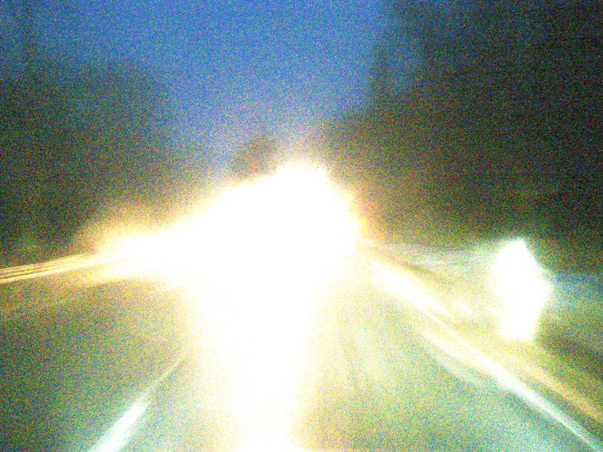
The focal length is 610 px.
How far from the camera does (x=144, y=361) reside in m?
6.37

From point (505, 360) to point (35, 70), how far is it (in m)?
17.8

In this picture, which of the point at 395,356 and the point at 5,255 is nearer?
the point at 395,356

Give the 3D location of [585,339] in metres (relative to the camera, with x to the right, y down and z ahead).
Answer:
(3.33, 1.27, 7.07)

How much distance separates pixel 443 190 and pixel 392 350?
28546mm

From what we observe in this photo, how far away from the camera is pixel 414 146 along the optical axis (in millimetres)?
36697

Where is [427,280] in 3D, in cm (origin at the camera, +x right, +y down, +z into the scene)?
(273, 113, 1322)

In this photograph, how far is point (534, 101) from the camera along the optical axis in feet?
58.6

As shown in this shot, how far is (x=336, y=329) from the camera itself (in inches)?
318

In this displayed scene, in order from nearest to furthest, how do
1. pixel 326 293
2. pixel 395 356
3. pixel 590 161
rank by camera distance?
pixel 395 356 → pixel 326 293 → pixel 590 161

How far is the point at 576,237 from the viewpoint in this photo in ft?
57.5

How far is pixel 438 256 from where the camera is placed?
2076cm

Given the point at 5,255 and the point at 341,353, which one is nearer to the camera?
the point at 341,353

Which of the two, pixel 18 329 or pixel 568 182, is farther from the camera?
pixel 568 182

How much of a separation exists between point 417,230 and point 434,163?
7.59 m

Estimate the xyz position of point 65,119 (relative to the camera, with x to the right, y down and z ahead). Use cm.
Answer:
(-733, -318, 1938)

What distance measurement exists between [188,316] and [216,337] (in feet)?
5.03

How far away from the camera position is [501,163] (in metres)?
22.0

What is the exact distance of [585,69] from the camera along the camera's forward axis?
623 inches

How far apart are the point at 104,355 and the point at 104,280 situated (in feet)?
32.1

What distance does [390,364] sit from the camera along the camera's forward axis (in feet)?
20.3

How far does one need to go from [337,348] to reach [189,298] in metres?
4.96

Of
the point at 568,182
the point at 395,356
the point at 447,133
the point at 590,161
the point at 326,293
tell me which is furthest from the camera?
the point at 447,133
